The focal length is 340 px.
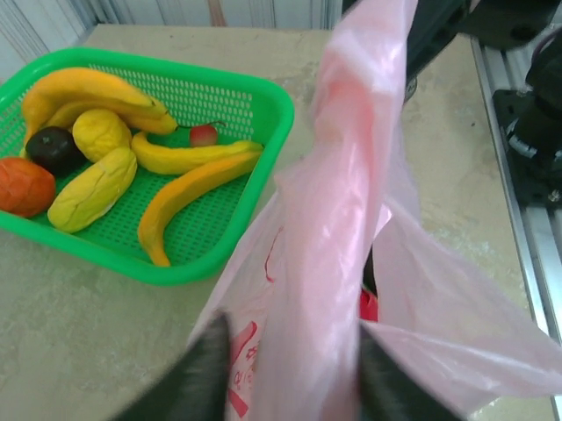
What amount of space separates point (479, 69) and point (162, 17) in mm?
613

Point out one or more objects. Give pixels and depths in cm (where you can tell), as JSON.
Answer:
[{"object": "red fruit", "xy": [369, 305]}, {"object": "green basket", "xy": [254, 96], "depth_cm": 41.1}, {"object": "bunched strap handle", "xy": [329, 264], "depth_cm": 7.9}]

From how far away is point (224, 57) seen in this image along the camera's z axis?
0.59 meters

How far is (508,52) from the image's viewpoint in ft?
1.80

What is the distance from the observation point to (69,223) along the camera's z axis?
0.39 m

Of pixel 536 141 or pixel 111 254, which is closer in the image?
pixel 111 254

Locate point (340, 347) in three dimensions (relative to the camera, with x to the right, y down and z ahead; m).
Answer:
(0.014, 0.031, 0.077)

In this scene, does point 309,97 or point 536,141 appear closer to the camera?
point 536,141

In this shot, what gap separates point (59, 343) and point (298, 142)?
367 mm

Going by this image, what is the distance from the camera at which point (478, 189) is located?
0.42 metres

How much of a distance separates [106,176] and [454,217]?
0.41m

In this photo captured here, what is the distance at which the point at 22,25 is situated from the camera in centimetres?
57.2

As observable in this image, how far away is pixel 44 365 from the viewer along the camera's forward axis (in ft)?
1.12

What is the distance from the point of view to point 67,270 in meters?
0.40

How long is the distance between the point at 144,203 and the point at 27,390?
0.22 meters

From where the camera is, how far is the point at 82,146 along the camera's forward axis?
1.396 feet

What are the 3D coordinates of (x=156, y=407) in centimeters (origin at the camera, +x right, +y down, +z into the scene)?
(-2.0, 3.4, 5.7)

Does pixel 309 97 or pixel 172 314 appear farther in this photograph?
pixel 309 97
